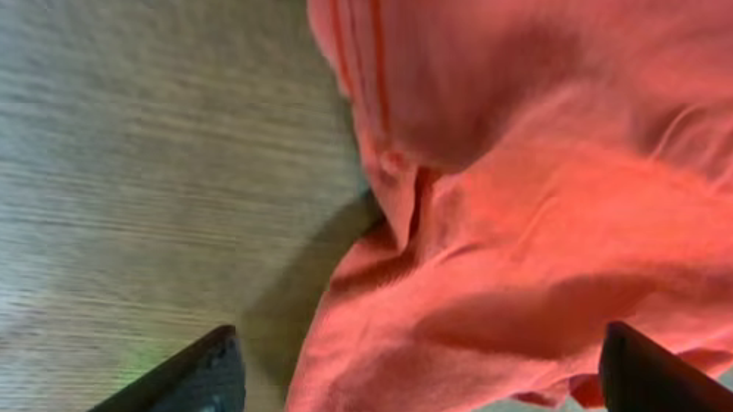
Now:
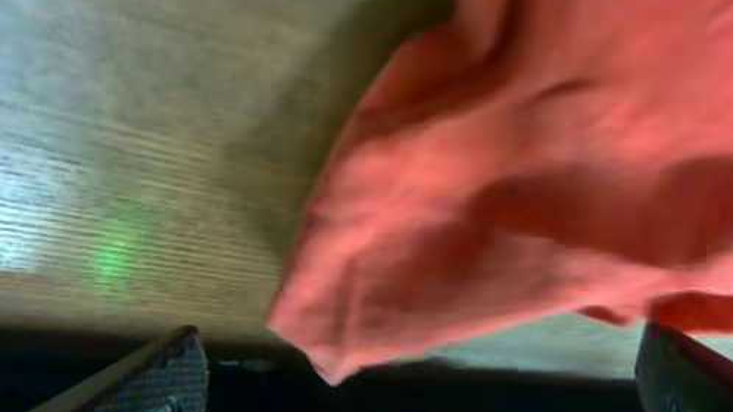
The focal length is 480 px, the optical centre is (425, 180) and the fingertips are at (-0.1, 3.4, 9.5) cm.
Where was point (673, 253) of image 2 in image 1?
[562, 348]
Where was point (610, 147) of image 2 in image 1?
[502, 283]
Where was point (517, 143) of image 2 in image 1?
[437, 290]
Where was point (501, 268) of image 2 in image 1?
[442, 375]
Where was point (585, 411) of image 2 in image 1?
out of view
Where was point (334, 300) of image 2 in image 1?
out of view
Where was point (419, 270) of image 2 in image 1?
[384, 384]
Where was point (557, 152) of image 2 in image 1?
[467, 290]
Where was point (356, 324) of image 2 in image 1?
out of view
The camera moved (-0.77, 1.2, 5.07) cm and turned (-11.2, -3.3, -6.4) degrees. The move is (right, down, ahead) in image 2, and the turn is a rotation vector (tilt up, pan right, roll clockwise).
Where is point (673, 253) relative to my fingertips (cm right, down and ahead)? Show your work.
Match in image 1: (562, 348)
Lens distortion: small
Without the rotation = (562, 348) rotated by (11.2, 3.3, 6.4) degrees = (571, 265)
Parallax in x = 571 − 673 = -102 px
Pixels from centre = 571 − 425 = 146 px
Depth = (focal length × move right − pixels from centre × move ahead) ÷ parallax = (480 × (-0.77) − 146 × 5.07) ÷ (-102) = (-369.6 − 740.22) ÷ (-102) = -1109.82 ÷ (-102) = 10.9 cm
Right of the camera = (x − centre x) × depth ÷ focal length = (673 − 425) × 10.9 ÷ 480 = 5.6 cm
Down from the camera = (y − centre y) × depth ÷ focal length = (253 − 180) × 10.9 ÷ 480 = 1.7 cm
From the fingertips = (right, down, depth) − fingertips = (5.6, 1.7, 10.9) − (-0.1, 3.4, 9.5) = (5.7, -1.7, 1.4) cm
Would the fingertips close on that exact spot? no
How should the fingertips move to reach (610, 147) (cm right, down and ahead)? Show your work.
Match in image 1: (502, 283)
Lens distortion: small
Without the rotation = (502, 283) rotated by (11.2, 3.3, 6.4) degrees = (522, 198)
Parallax in x = 522 − 610 = -88 px
Pixels from centre = 522 − 425 = 97 px
Depth = (focal length × move right − pixels from centre × move ahead) ÷ parallax = (480 × (-0.77) − 97 × 5.07) ÷ (-88) = (-369.6 − 491.79) ÷ (-88) = -861.39 ÷ (-88) = 9.8 cm
Right of the camera = (x − centre x) × depth ÷ focal length = (610 − 425) × 9.8 ÷ 480 = 3.8 cm
Down from the camera = (y − centre y) × depth ÷ focal length = (147 − 180) × 9.8 ÷ 480 = -0.7 cm
From the fingertips = (right, down, depth) − fingertips = (3.8, -0.7, 9.8) − (-0.1, 3.4, 9.5) = (3.9, -4.1, 0.3) cm
Would the fingertips close on that exact spot? no
